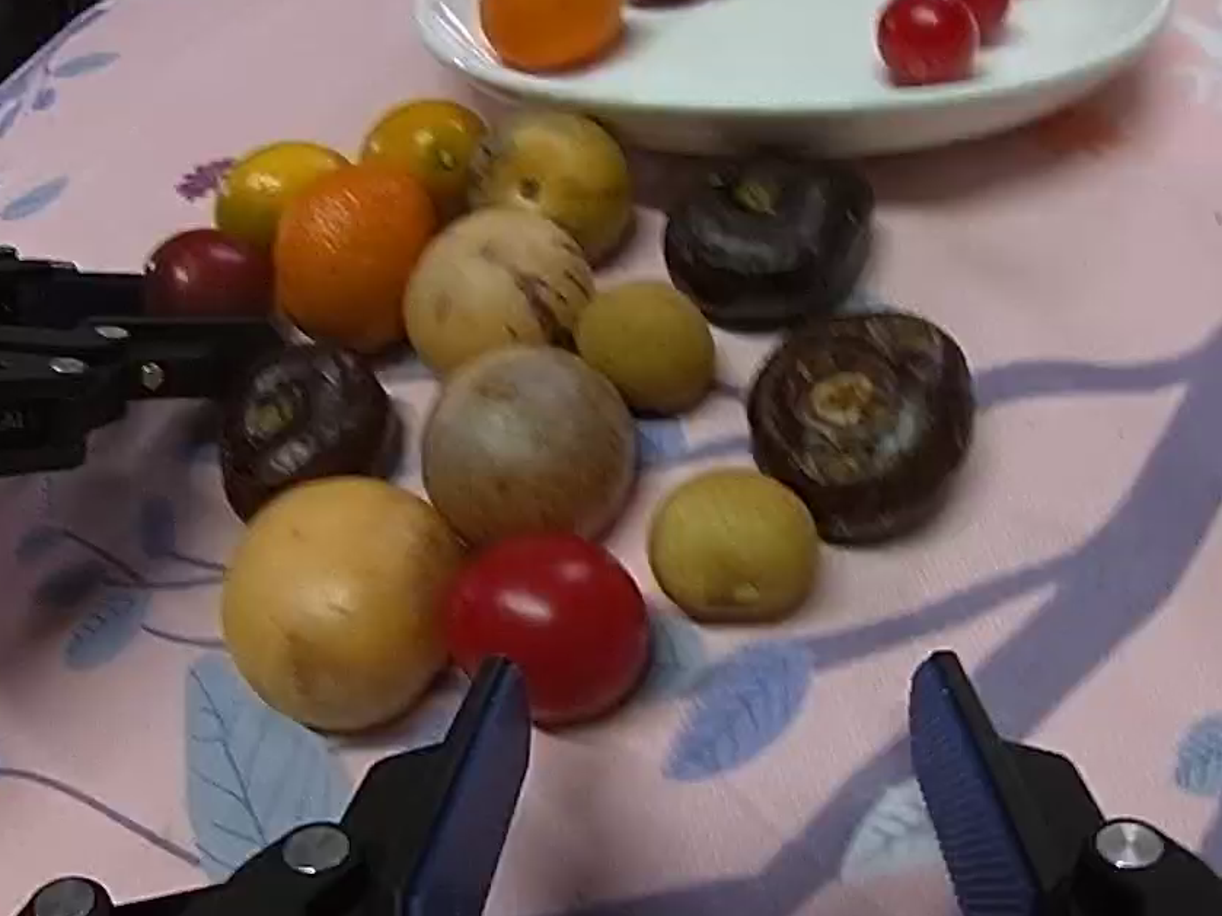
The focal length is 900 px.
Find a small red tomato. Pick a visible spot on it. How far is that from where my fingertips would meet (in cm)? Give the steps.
Where the fingertips would meet: pixel (731, 695), depth ≈ 12.9 cm
Small red tomato: pixel (554, 605), depth ≈ 13.3 cm
Forward = object depth - fingertip depth = 13.3 - 12.9 = 0.4 cm
Right of the fingertips ≈ -2.7 cm
Down from the fingertips ≈ -1.3 cm
Distance = √(forward² + right² + down²) = √(0.4² + (-2.7)² + (-1.3)²) = 3.0 cm
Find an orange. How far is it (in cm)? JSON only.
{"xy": [351, 236], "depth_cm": 18.4}
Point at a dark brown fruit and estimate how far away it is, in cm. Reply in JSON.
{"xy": [861, 408], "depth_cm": 15.6}
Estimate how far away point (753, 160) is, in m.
0.205
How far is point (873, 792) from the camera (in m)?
0.134
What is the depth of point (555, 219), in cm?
20.2
